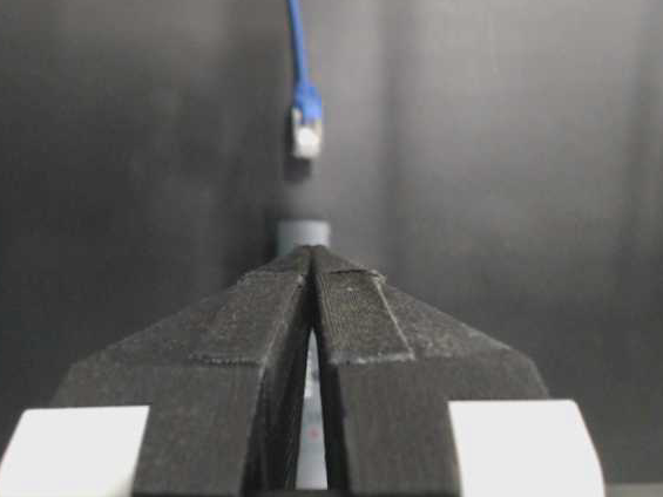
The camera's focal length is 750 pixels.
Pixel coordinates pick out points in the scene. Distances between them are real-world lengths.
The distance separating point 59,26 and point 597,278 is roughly 0.27 m.
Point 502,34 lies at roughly 0.36 m from the camera.
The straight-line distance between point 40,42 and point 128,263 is 0.12 m.
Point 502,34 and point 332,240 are 0.14 m apart.
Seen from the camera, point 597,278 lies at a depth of 0.32 m.
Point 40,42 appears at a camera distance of 0.34 m.
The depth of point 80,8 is 0.35 m.
